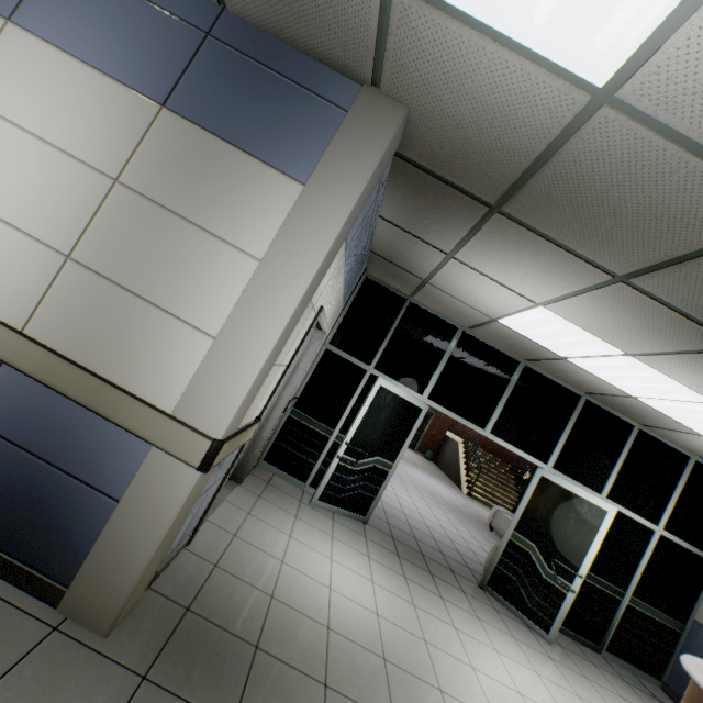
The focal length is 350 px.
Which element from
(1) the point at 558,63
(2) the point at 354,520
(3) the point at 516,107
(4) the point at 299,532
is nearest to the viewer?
(1) the point at 558,63

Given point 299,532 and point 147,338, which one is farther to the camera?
point 299,532

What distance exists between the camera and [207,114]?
200 cm

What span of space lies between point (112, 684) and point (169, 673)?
27 cm

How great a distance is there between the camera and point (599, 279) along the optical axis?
2572 mm

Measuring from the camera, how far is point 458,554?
612cm

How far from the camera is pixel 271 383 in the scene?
2.70 meters

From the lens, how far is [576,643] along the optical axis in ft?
16.7

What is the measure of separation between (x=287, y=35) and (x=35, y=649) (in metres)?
3.35

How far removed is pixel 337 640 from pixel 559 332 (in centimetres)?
353

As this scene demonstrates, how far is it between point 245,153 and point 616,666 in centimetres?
784

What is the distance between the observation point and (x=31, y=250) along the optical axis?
193cm

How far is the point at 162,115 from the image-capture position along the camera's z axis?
6.54 ft

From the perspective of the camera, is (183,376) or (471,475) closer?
(183,376)

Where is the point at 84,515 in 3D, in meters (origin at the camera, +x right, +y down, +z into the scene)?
(-1.42, 0.87, 1.87)

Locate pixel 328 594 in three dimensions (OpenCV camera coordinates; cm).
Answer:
(-20, 217, 313)

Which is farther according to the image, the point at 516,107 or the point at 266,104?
the point at 266,104

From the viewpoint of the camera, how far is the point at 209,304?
76.6 inches

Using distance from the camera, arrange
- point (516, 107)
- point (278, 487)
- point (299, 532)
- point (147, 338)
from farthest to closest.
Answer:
1. point (278, 487)
2. point (299, 532)
3. point (147, 338)
4. point (516, 107)

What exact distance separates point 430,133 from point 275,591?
11.4 ft

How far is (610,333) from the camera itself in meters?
3.23

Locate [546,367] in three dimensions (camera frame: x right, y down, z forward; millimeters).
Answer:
(2849, 233, 5137)

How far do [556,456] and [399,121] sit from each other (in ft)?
17.1
